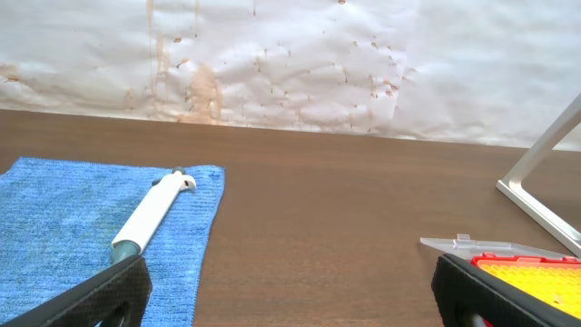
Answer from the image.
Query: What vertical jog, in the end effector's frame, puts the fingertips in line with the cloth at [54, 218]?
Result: down by 130 mm
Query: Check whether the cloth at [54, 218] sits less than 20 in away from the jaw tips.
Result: yes
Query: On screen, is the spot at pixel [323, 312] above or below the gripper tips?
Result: below
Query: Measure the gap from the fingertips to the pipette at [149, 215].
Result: approx. 276 mm
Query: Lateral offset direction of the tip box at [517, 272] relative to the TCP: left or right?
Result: right
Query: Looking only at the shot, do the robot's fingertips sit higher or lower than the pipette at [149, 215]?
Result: lower
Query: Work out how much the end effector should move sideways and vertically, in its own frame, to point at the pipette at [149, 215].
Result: left by 163 mm; down by 123 mm
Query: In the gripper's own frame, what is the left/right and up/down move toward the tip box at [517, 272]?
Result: right by 199 mm; down by 126 mm
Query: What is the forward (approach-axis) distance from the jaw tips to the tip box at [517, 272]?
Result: approx. 131 mm
